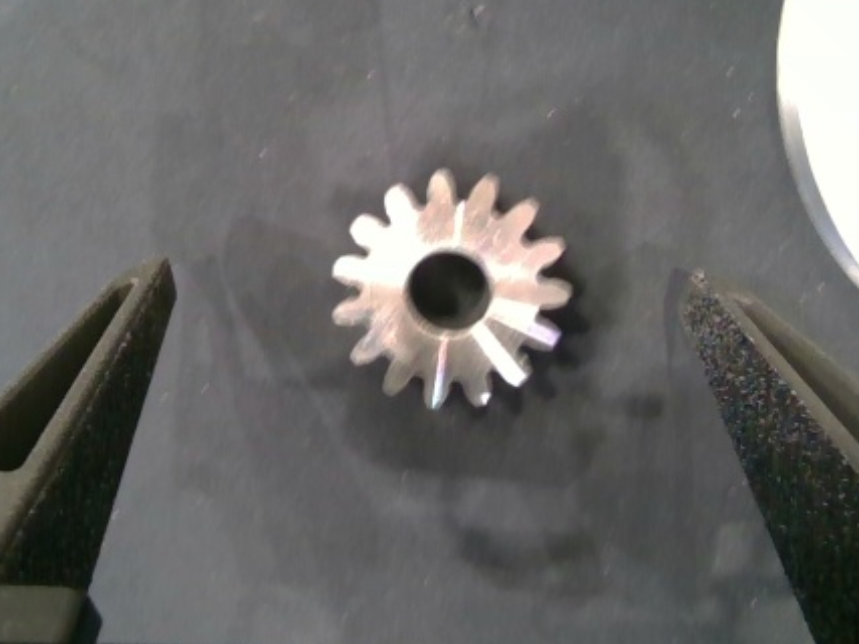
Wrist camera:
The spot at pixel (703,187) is 0 in above the table.
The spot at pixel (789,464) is 2 in above the table.
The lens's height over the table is 6 in.
